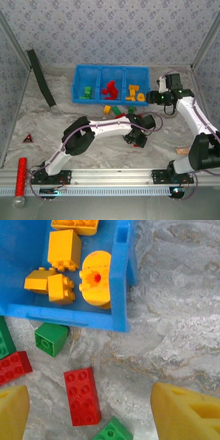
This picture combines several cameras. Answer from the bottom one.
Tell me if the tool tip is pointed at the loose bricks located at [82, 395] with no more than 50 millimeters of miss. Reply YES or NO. NO
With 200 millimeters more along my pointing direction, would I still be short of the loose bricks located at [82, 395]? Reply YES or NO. NO
